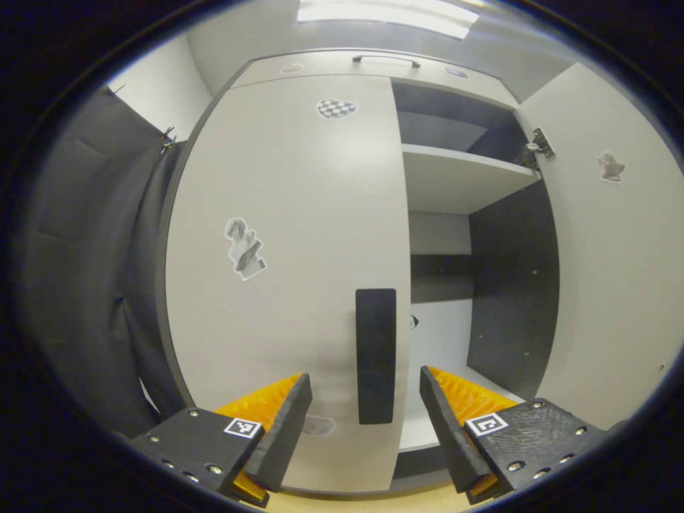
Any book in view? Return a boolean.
False

Does pixel (273, 381) fall at a range of less than 40cm from the camera? Return a boolean.
True

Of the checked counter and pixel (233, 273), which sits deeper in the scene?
Checked counter not visible

Locate the upright handle and estimate the distance from the camera (centimetres).
(375, 355), 15.9cm

Roughly how much farther back than pixel (249, 380) is pixel (338, 105)?
Approximately 3.5cm

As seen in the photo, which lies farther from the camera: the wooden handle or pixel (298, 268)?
Not visible

